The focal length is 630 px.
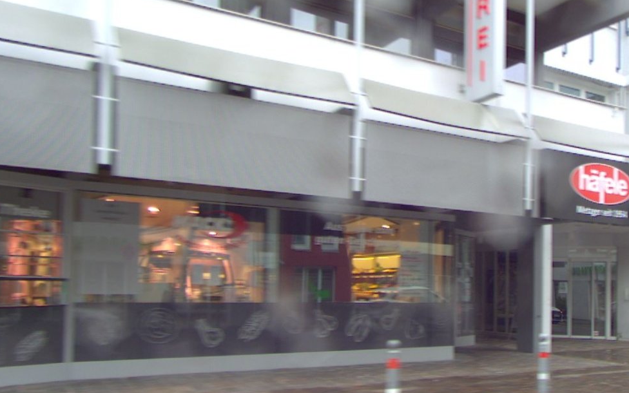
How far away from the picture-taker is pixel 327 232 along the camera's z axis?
10533 mm

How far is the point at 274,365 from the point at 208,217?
2390 millimetres

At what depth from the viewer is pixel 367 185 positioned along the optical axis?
26.6ft

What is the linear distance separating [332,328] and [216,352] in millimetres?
1998

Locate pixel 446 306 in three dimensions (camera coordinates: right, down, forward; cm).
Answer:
(244, 195, 1148)

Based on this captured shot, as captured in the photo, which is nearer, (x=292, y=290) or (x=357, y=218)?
(x=292, y=290)

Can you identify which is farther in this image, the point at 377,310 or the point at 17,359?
the point at 377,310

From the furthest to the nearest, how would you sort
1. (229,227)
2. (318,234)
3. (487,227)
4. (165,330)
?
(487,227) > (318,234) > (229,227) > (165,330)

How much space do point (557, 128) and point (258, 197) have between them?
4.78 metres

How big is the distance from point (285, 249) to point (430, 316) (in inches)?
120

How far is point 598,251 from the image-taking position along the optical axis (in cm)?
1737

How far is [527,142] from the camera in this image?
10300mm

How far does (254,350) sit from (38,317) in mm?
3063

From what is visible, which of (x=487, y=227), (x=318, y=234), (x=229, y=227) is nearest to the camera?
(x=229, y=227)

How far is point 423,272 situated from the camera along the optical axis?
11526mm

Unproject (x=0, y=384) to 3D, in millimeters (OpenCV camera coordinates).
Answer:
(-3825, 2210, 7781)

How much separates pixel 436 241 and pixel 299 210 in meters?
3.42

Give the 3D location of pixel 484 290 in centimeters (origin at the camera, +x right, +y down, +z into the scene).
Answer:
(531, 281, 1929)

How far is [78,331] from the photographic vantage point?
858 centimetres

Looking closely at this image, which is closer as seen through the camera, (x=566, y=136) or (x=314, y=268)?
(x=566, y=136)

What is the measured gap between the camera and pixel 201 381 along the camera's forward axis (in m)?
8.09

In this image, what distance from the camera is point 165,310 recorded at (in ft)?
29.9

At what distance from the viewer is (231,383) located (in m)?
7.97
